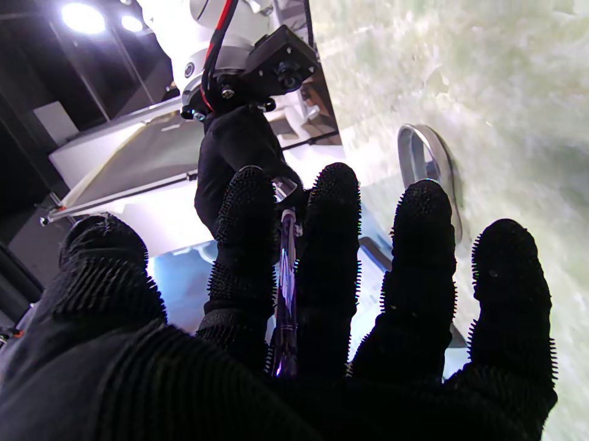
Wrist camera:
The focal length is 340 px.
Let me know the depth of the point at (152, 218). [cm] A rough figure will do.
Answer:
200 centimetres
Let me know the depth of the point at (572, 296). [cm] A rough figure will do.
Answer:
29 centimetres
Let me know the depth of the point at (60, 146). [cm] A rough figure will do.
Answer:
306 centimetres
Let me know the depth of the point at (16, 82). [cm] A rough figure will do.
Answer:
294 centimetres
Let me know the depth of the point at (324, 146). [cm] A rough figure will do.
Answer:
151 centimetres
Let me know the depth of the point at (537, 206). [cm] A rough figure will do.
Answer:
29 centimetres
